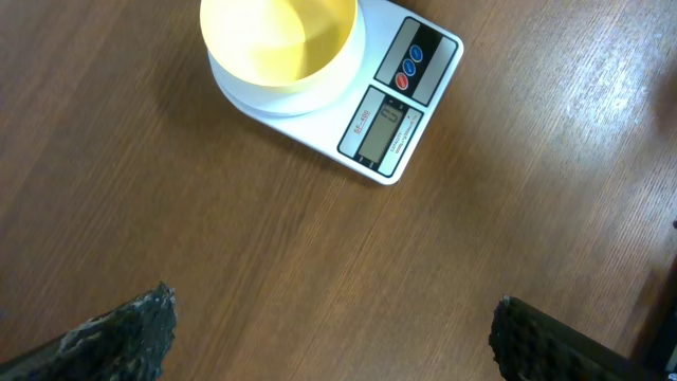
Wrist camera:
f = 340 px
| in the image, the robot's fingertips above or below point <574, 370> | Above |
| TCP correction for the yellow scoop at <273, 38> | Left: 5.7 centimeters, up: 6.0 centimeters |
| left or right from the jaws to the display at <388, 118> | Right |
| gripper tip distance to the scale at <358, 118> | 23.4 centimeters |
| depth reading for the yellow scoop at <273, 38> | 29.8 centimeters |
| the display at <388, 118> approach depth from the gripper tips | 23.6 centimeters |
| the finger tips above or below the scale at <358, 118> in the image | Below |
